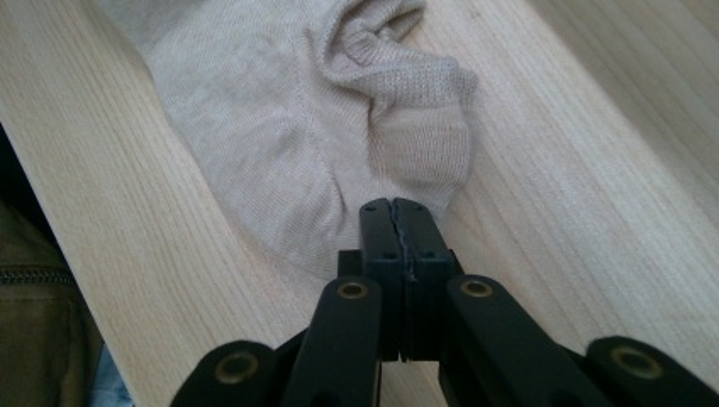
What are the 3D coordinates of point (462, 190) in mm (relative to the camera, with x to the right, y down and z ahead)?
(32, -4, 113)

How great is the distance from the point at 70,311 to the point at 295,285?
156 millimetres

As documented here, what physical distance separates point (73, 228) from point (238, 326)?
6.8 centimetres

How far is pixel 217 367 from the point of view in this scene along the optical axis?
5.2 cm

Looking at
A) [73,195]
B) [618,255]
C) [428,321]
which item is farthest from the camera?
[73,195]

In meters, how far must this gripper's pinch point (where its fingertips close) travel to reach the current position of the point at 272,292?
0.042

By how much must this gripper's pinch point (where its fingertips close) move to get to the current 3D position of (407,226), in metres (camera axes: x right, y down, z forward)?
(0.002, -0.002, -0.034)

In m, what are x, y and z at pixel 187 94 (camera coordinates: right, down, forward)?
(-0.059, -0.038, 0.127)

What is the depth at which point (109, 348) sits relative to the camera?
119 millimetres

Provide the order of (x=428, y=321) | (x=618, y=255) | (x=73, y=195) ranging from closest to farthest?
1. (x=428, y=321)
2. (x=618, y=255)
3. (x=73, y=195)

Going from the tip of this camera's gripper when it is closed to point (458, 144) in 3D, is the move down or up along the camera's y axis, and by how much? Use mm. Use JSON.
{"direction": "up", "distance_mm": 24}

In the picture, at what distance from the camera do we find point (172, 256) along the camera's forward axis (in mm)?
120

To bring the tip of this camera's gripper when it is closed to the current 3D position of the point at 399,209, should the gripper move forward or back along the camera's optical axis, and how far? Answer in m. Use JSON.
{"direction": "back", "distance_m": 0.027}

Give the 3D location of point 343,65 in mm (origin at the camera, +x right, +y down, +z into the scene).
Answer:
(-5, -44, 118)

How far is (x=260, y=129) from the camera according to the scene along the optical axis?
122mm

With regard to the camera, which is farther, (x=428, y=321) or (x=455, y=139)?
(x=455, y=139)

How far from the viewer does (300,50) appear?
0.407ft

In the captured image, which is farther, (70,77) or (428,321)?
(70,77)

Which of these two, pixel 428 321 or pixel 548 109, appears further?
pixel 548 109

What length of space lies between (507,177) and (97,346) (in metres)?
0.227

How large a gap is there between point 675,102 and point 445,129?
7.0 cm

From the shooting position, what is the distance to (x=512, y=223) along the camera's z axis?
0.110 metres

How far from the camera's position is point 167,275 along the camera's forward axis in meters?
0.120

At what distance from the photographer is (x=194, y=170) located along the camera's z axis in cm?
12.3

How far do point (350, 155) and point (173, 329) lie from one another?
0.259 ft

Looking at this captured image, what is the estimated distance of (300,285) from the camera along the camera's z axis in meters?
0.114

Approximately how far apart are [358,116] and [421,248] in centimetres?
6.0
